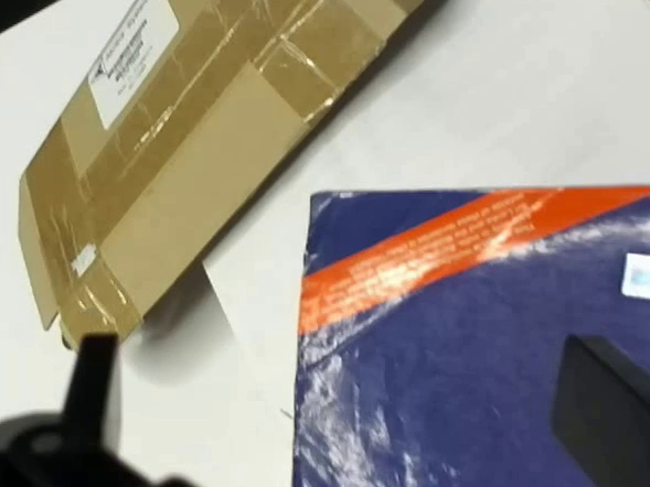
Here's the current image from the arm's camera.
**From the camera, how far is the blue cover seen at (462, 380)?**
12.3in

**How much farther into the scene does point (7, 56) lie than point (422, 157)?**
10.7in

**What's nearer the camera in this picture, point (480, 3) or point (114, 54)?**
point (480, 3)

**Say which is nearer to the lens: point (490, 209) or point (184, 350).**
point (490, 209)

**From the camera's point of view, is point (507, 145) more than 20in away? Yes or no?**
no

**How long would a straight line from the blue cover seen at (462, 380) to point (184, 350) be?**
7.9in

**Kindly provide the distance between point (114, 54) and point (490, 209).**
9.8in

